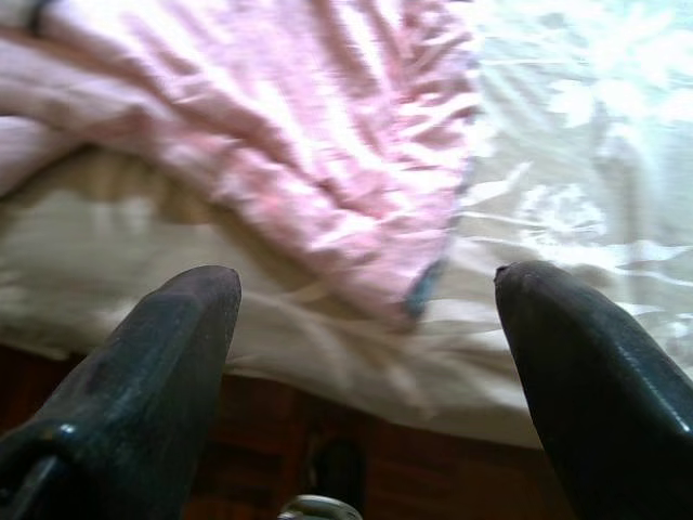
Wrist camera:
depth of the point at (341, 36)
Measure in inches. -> About 11.9in
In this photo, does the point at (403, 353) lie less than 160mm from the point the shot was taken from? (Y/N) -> N
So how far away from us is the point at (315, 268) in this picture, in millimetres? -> About 290mm
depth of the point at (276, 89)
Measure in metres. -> About 0.279m
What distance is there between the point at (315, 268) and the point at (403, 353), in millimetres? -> About 90mm
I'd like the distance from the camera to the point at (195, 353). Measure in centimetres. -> About 7.0cm
